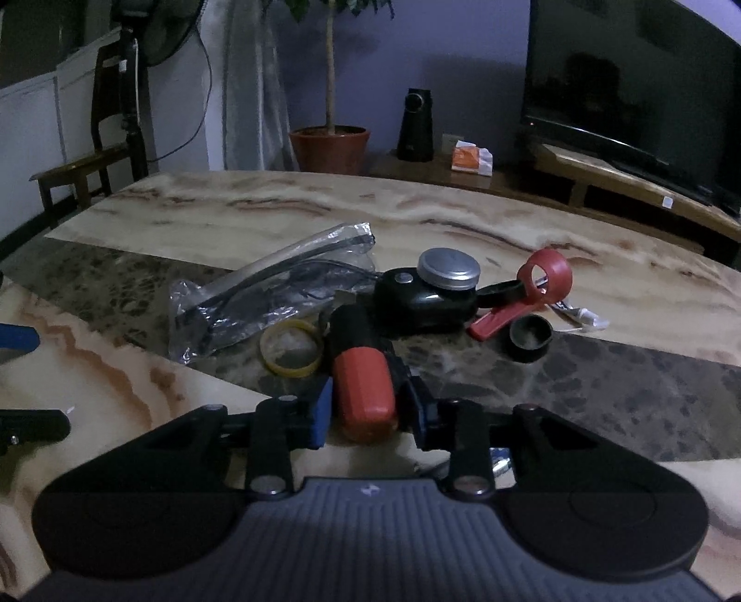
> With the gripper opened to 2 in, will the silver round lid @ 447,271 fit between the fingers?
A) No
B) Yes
B) Yes
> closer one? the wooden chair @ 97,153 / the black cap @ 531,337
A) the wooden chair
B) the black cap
B) the black cap
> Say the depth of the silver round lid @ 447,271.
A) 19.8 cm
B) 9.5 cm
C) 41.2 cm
A) 19.8 cm
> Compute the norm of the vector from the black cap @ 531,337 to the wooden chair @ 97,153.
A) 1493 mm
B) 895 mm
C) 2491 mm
A) 1493 mm
